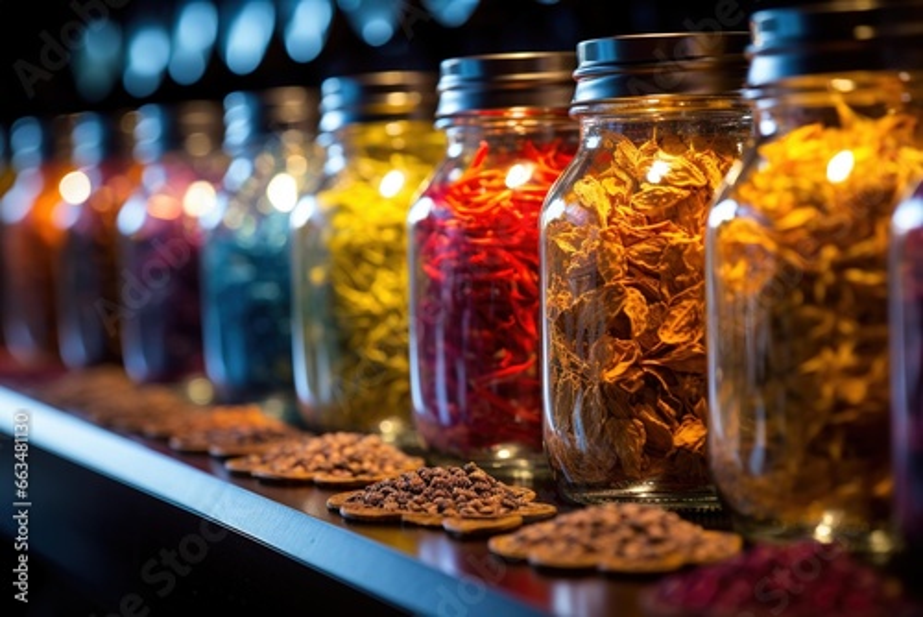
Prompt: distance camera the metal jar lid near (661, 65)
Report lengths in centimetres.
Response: It's 90.4 cm away.

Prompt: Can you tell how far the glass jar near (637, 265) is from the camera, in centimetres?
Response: 90.0 cm.

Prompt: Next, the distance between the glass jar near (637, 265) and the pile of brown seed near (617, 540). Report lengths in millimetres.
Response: About 126 mm, straight-line.

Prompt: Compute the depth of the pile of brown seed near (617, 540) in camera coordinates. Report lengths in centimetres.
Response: It's about 81.5 cm away.

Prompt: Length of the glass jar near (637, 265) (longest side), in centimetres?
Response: Around 17.1 cm, longest side.

